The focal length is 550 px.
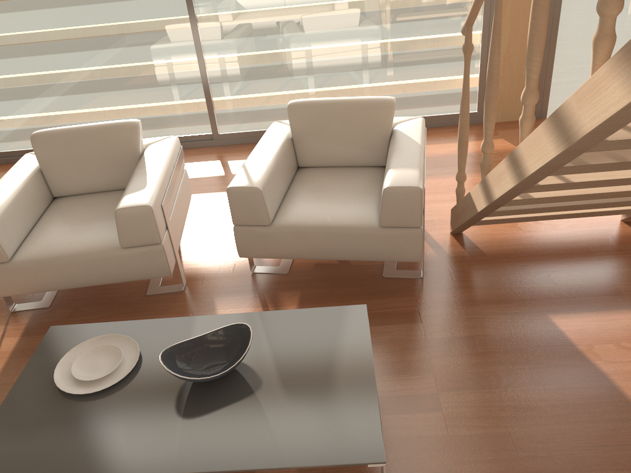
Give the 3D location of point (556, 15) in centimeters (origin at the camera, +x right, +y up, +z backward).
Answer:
(176, 161, -399)

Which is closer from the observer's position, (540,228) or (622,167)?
(622,167)

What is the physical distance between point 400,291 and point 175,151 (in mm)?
1439

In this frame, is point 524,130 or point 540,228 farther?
point 540,228

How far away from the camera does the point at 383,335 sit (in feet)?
7.85

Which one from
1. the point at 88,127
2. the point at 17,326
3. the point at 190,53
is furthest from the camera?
the point at 190,53

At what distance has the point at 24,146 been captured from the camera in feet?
15.0

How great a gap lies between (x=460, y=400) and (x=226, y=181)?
7.94 feet

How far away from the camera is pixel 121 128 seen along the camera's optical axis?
2900 millimetres

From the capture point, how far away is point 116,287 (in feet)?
9.49

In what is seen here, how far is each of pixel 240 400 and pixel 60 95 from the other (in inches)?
140

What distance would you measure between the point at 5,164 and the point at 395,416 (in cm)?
411

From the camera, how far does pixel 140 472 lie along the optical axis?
156 centimetres

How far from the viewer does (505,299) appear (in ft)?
8.28

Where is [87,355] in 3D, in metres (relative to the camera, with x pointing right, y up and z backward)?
(-0.83, -0.43, -1.99)

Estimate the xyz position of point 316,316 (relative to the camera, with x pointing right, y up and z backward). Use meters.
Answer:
(0.00, -0.30, -2.08)

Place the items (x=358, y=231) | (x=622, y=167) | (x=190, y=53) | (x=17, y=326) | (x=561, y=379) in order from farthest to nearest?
(x=190, y=53) → (x=17, y=326) → (x=358, y=231) → (x=561, y=379) → (x=622, y=167)

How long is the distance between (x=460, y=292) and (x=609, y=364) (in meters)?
0.69

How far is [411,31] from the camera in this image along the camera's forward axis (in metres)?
4.05

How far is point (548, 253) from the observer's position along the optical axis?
2.80 meters

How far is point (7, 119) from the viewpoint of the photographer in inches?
175

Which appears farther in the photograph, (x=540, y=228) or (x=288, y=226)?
(x=540, y=228)

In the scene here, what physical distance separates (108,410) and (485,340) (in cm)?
150
